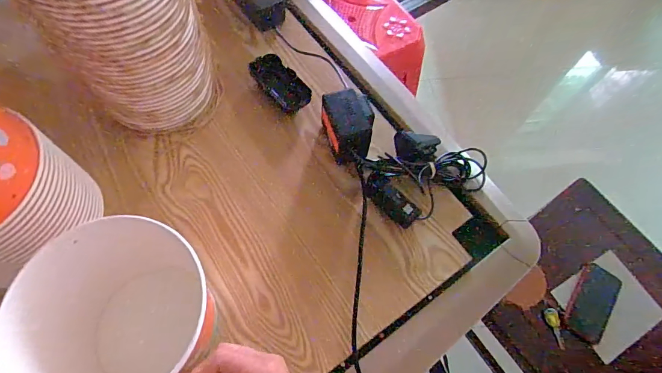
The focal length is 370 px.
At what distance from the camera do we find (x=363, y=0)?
95.2 cm

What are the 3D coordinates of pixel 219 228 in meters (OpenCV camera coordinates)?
(-0.144, 0.054, 0.479)

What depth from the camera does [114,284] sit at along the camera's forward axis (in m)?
0.361

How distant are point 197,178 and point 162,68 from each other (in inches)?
5.71

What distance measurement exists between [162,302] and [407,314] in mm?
278

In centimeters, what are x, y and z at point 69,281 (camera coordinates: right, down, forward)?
(-23.7, 8.6, 33.5)

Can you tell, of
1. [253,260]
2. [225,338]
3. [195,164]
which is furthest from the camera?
[195,164]

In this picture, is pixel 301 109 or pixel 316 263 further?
pixel 301 109

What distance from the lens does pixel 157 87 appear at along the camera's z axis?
0.466 metres

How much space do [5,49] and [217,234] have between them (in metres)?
0.459

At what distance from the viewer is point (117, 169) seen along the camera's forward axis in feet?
1.640

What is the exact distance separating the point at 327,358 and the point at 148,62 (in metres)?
0.396

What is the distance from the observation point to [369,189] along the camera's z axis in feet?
1.616

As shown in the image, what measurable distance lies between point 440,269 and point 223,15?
0.525 meters

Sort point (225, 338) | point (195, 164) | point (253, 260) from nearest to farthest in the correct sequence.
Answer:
point (225, 338), point (253, 260), point (195, 164)

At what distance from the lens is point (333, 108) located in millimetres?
503

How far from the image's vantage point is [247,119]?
55.4 cm

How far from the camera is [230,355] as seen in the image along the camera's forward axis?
0.977 feet

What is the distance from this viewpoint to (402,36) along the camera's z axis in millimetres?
919

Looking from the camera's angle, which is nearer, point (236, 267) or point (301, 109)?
point (236, 267)

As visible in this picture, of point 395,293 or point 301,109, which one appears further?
point 301,109

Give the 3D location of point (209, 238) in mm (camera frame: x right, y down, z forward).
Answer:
(-154, 66, 470)

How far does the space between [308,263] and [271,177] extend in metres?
0.133
